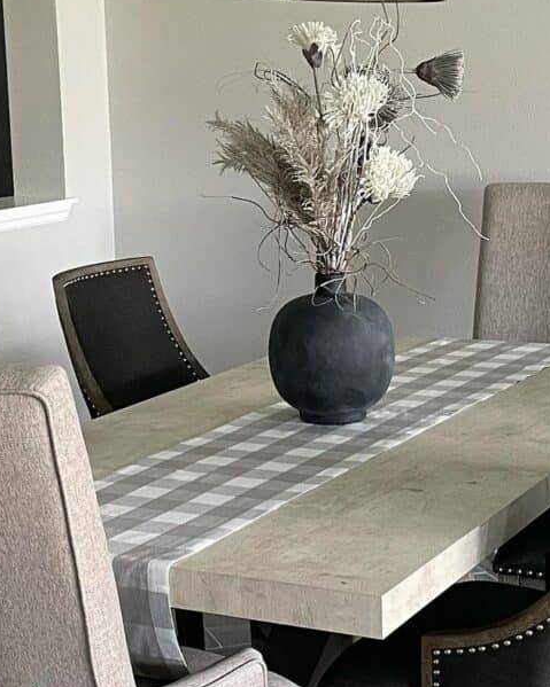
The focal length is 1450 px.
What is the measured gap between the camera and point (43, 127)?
15.4ft

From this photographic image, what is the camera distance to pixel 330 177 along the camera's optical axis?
2.61 metres

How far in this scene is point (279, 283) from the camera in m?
4.70

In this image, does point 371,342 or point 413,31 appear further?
point 413,31

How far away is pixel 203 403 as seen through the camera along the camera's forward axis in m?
3.08

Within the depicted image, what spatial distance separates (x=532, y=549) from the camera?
298 centimetres

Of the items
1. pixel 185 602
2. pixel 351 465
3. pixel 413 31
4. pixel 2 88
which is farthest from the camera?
pixel 2 88

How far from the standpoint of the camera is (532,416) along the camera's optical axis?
2855 mm

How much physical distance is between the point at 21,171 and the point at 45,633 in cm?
312

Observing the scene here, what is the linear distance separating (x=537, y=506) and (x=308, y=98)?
825mm

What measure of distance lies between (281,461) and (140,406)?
56 cm

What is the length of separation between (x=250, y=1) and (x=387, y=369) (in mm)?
2069

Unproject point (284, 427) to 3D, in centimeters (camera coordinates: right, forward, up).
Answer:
(2, 285, -16)

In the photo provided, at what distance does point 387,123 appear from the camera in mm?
2690

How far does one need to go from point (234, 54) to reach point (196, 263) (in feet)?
2.30

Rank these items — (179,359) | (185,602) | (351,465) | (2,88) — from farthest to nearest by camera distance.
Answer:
(2,88), (179,359), (351,465), (185,602)

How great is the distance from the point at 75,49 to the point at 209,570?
118 inches

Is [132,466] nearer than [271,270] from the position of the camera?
Yes

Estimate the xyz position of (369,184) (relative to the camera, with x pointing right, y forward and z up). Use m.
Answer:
(0.17, 2.59, 0.29)

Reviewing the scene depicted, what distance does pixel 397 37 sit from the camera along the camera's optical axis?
4.32 meters

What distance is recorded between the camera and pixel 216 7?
462 centimetres

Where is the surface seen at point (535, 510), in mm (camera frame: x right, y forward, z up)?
(429, 2404, -275)

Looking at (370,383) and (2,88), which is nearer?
(370,383)
